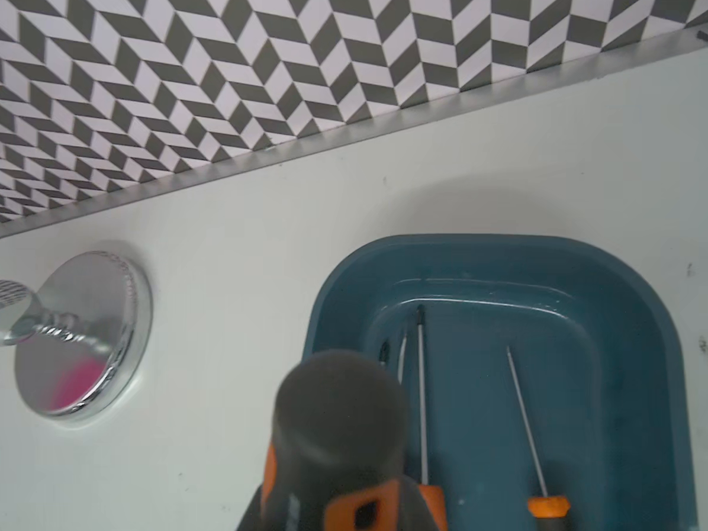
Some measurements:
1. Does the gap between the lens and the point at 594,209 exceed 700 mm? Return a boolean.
false
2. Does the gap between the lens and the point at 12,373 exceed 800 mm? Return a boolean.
false
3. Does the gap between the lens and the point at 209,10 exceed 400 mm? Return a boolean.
false
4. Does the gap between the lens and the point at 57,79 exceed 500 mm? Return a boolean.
false
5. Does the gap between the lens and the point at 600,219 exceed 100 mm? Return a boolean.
true
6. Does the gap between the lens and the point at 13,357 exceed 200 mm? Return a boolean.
true
